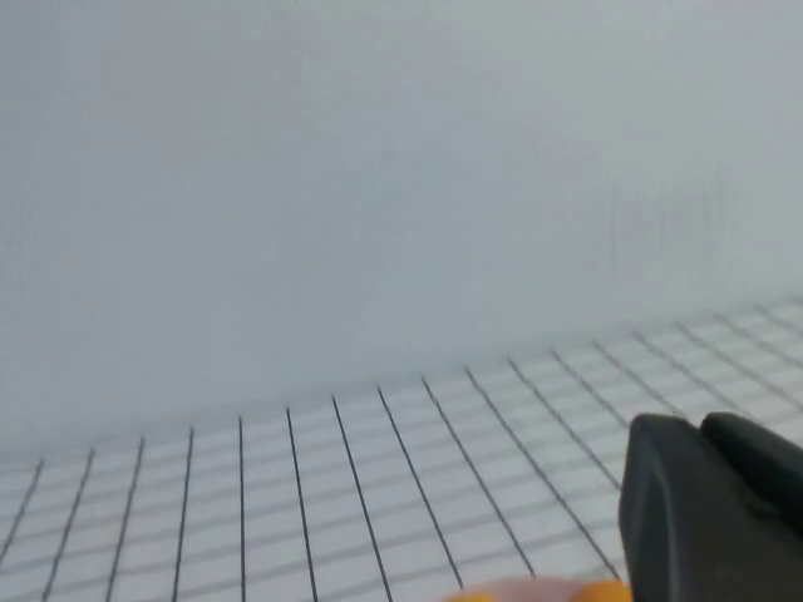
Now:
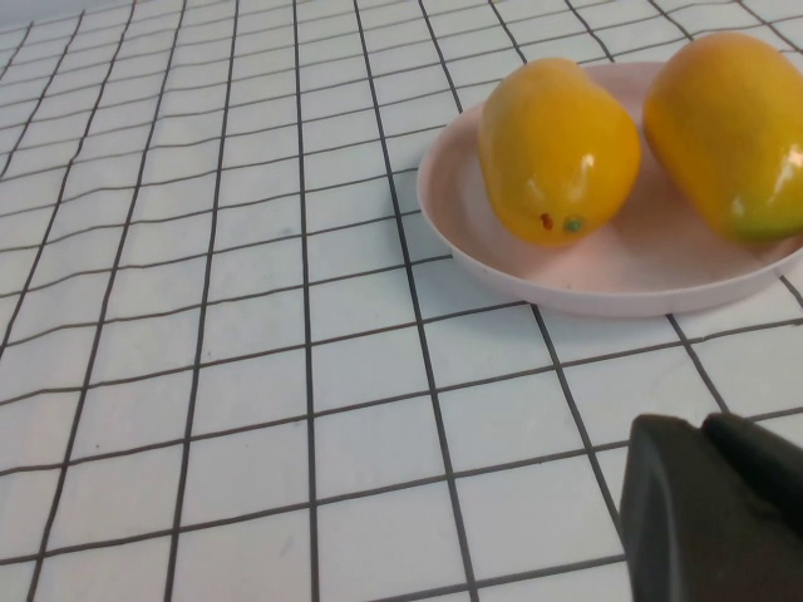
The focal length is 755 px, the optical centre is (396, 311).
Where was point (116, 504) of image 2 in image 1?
out of view
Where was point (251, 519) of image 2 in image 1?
out of view
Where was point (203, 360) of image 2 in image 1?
out of view
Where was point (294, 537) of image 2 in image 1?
out of view
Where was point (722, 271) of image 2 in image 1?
out of view
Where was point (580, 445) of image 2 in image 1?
out of view
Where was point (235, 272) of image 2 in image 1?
out of view
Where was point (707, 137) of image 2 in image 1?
out of view
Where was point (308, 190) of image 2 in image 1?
out of view
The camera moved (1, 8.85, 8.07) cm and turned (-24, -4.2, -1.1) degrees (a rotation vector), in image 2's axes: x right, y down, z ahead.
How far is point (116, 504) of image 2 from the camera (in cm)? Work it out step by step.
Match in image 1: out of view, so can't triangulate
Estimated depth: about 29.3 cm
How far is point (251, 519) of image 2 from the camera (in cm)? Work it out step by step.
Match in image 1: out of view, so can't triangulate
Estimated depth: about 27.5 cm
